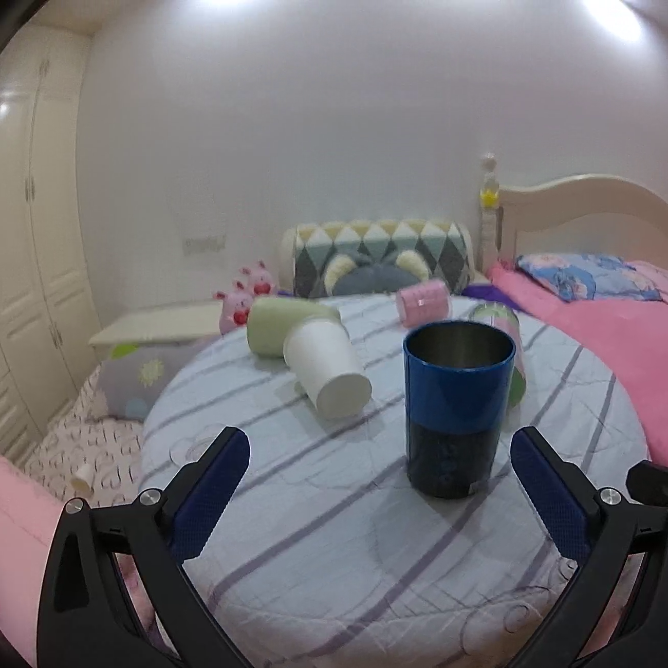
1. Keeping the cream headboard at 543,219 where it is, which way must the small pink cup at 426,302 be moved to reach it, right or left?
right
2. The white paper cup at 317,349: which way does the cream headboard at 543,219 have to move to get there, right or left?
left
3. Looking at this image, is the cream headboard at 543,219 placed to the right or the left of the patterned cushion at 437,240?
right
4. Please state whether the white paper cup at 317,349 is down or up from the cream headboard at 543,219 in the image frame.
down
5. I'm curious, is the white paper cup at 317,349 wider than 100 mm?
no
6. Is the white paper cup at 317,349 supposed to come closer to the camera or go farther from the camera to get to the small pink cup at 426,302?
farther
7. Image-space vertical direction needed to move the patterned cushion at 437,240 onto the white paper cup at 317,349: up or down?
down
